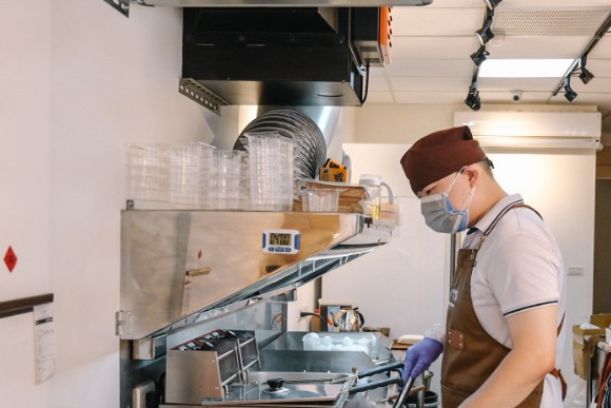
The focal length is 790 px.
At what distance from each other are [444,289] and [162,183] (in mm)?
4288

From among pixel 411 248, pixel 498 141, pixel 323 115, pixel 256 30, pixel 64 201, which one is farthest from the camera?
pixel 498 141

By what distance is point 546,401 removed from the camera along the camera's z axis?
2214mm

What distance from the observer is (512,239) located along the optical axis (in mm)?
2050

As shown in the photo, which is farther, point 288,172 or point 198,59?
point 198,59

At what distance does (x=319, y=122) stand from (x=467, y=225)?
1187 millimetres

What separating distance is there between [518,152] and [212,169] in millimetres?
5788

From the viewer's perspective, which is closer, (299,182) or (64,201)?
(64,201)

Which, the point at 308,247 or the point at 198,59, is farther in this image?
the point at 198,59

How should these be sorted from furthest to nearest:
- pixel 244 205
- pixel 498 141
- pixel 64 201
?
1. pixel 498 141
2. pixel 244 205
3. pixel 64 201

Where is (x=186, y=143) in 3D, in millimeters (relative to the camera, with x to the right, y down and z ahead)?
(-357, -180, 2485)

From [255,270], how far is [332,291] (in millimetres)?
4217

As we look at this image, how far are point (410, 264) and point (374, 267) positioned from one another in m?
0.29

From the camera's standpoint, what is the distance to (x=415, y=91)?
712cm

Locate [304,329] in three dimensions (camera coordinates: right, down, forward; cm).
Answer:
(0, 91, 567)

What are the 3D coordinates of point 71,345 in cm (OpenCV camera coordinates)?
(-56, 34, 193)

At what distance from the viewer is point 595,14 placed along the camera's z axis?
4550mm

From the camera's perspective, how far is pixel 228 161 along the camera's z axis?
2.29 m

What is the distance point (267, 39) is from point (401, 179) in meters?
3.94

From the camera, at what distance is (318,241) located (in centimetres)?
211

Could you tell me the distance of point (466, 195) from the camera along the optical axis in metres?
2.28

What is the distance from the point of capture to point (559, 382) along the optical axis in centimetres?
241

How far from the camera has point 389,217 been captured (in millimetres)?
3016
